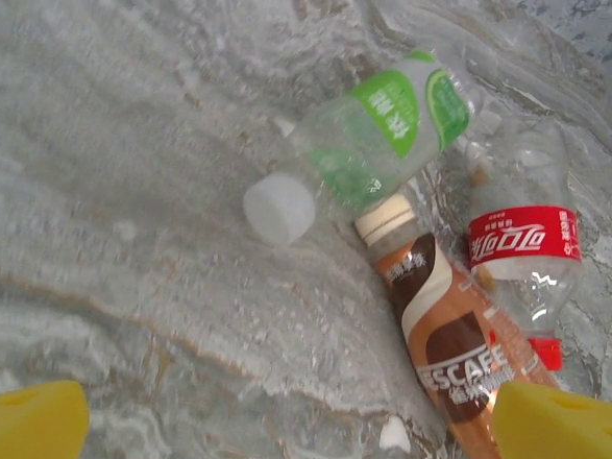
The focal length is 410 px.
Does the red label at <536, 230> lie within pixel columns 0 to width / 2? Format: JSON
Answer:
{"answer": "no"}
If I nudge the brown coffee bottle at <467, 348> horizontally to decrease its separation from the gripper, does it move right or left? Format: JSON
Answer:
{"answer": "left"}
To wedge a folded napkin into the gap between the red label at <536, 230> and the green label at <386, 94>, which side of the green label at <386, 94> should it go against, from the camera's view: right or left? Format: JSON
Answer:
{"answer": "right"}
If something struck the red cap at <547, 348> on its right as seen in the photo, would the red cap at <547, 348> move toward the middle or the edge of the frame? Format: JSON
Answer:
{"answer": "the middle"}
